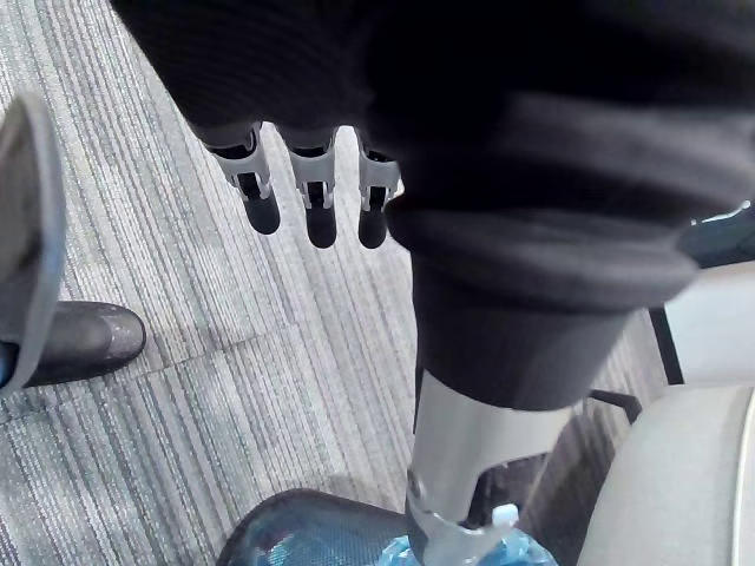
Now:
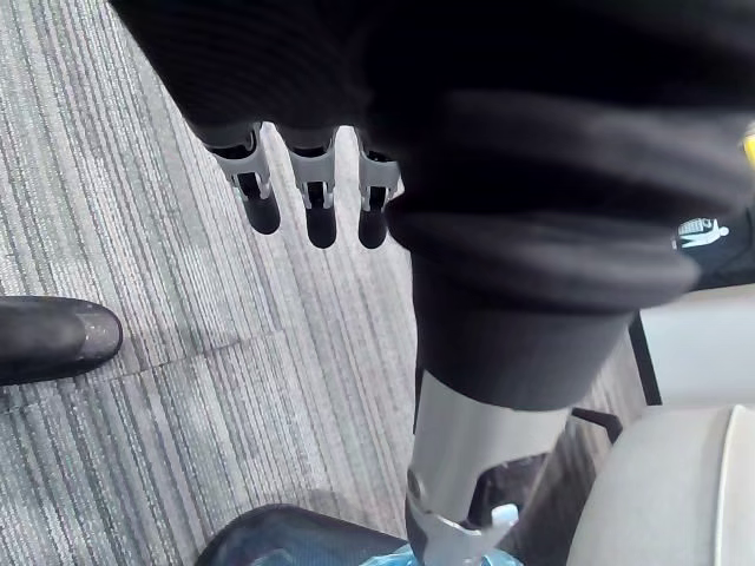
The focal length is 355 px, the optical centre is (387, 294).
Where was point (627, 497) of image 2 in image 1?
[644, 477]
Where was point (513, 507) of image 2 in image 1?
on the gripper
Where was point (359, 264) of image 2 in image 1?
[368, 255]
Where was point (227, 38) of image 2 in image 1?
on the gripper
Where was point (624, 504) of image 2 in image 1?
[642, 484]
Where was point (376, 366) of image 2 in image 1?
[389, 355]
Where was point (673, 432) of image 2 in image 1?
[691, 412]
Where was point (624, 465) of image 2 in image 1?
[642, 446]
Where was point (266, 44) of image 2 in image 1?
on the gripper
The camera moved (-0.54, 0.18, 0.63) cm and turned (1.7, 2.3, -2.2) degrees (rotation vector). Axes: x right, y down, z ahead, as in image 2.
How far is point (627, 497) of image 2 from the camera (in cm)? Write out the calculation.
Match in image 1: (644, 477)
Lens distortion: small
With the camera's turn undone = (644, 477) rotated by (-1.7, -2.3, 2.2) degrees = (620, 495)
Shift in x = 620 - 627 = -7 px, too small to triangulate
Depth ≈ 49.8 cm
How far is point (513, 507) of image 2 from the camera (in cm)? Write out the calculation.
Match in image 1: it moves with the camera, so can't triangulate
Depth ≈ 7.6 cm
